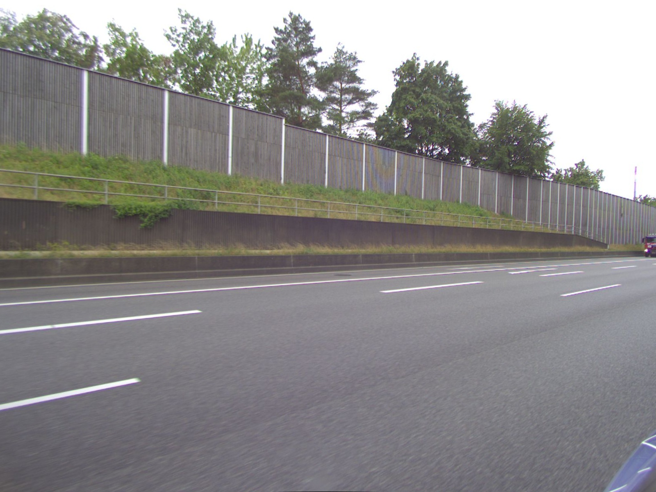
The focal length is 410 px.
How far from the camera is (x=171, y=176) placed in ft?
68.9

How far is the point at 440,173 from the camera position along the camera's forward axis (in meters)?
40.1

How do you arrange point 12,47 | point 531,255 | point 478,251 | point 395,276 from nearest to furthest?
point 12,47, point 395,276, point 478,251, point 531,255

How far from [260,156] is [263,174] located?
114 centimetres

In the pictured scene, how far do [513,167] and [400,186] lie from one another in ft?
60.2

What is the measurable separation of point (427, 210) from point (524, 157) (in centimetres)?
2336

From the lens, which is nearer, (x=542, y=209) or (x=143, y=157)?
(x=143, y=157)

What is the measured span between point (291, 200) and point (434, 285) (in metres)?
12.5

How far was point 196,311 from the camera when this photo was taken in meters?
8.77

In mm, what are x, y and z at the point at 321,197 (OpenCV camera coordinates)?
(-425, -3098, 27150)

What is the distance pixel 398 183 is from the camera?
3607cm

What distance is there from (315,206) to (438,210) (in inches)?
537

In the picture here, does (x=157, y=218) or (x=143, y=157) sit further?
(x=143, y=157)

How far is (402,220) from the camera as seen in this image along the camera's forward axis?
2998cm

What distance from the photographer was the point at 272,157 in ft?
90.8

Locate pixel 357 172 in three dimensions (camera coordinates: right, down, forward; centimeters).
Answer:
(238, -574, 3287)

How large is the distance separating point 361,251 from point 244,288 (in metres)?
12.1

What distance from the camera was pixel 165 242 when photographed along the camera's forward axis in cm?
1777

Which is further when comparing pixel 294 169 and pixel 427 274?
pixel 294 169

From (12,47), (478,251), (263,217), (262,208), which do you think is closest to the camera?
(12,47)

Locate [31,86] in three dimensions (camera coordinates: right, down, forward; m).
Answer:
(-1.47, -0.76, 2.01)

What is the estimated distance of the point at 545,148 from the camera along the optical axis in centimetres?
4967

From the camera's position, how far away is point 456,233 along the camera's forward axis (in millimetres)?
32498
